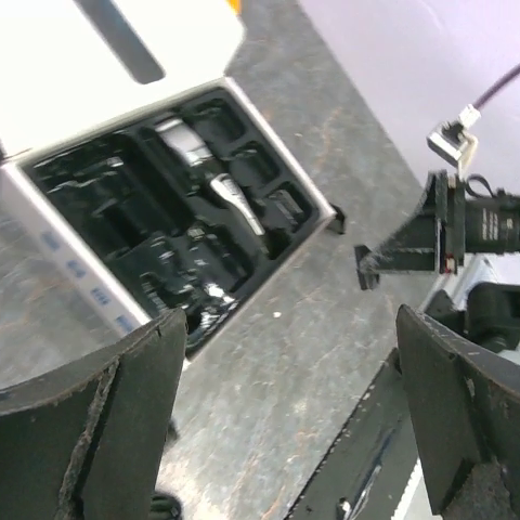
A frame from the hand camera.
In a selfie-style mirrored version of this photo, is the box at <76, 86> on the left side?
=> No.
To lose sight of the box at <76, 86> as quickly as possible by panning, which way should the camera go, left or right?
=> Right.
